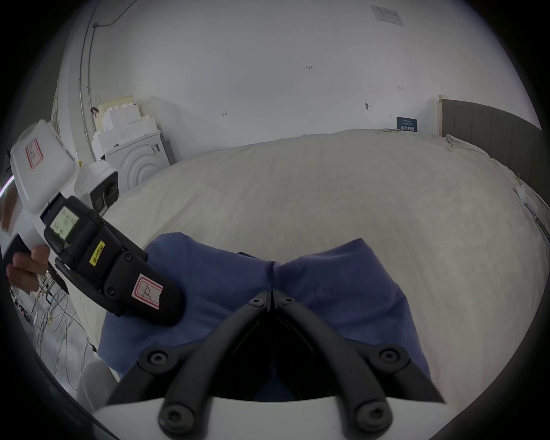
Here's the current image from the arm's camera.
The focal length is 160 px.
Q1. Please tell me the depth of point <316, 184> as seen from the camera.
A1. 28.5 centimeters.

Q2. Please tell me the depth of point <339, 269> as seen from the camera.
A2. 12.5 centimeters.

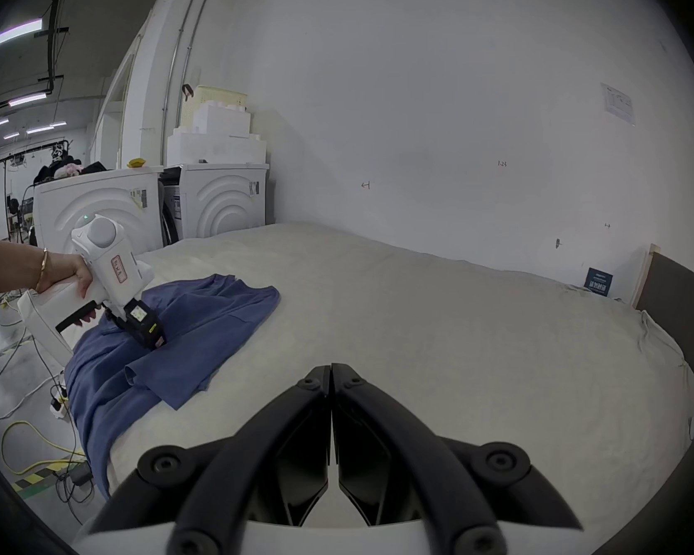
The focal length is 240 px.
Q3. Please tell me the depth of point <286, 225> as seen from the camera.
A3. 119.1 centimeters.

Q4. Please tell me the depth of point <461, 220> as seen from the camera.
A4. 97.3 centimeters.

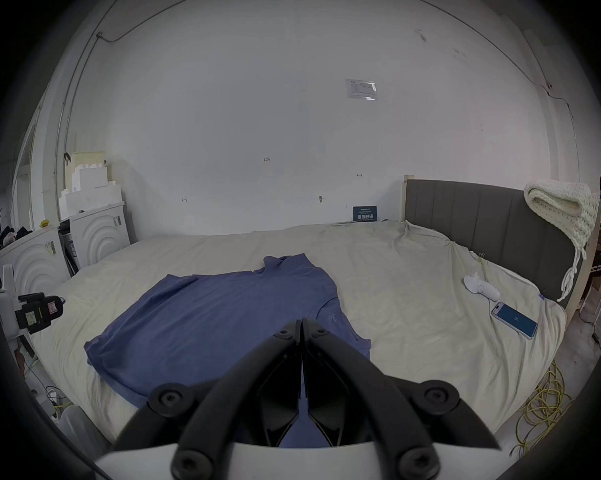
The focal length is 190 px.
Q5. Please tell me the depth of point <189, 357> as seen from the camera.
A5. 27.7 centimeters.

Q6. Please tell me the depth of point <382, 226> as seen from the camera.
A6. 104.2 centimeters.

